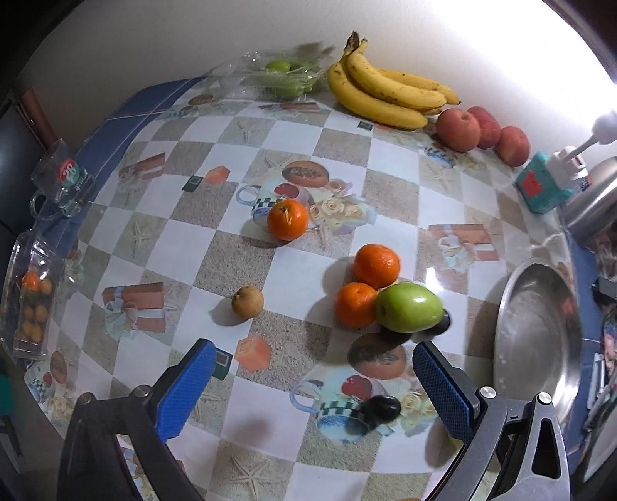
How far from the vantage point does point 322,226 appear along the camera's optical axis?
0.226 m

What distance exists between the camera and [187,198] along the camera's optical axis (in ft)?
0.770

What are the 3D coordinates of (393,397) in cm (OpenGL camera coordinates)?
(6.3, -9.9, -16.0)

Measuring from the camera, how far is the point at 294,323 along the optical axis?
19.4 centimetres

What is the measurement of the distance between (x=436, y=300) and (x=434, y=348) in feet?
0.229

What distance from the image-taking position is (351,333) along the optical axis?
0.632ft

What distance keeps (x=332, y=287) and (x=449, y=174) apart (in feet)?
0.750

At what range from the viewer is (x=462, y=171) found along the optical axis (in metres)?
0.268

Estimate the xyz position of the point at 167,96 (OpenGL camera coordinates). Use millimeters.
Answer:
(-315, 382, -336)

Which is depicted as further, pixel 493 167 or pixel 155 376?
pixel 493 167

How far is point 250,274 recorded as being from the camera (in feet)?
0.679

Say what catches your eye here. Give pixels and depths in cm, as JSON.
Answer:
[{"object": "dark plum", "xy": [382, 409], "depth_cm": 15.1}]

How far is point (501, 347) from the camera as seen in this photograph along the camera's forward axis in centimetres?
18.7

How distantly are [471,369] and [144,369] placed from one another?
0.316m

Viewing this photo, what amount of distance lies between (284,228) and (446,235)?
0.574ft

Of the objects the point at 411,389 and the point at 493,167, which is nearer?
the point at 411,389

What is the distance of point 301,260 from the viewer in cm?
21.4

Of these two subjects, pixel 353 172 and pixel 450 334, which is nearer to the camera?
pixel 450 334
